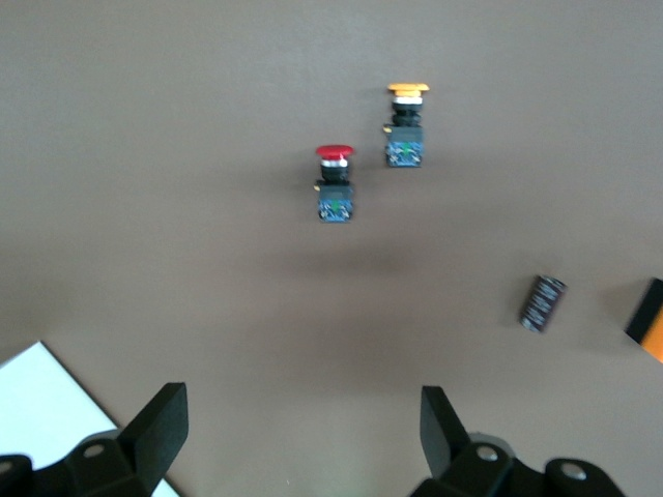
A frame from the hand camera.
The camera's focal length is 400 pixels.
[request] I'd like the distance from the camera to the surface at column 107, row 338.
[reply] It's 52.3 cm away.
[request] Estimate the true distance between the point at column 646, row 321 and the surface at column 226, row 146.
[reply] Looks like 52.1 cm.
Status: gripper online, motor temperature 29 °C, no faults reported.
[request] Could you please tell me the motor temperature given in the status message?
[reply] 29 °C
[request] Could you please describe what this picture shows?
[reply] Two push-button switches, one with a red top and one with a yellow-orange top, lie on a plain grey-brown surface with a small dark cylinder, a black and orange object and a white object near the edges, and black gripper fingers at the bottom.
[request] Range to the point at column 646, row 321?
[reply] That's 46.3 cm.
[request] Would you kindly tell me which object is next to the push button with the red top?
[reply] The push button with the yellow-orange top is next to it.
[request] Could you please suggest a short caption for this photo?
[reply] Push buttons before a robot gripper
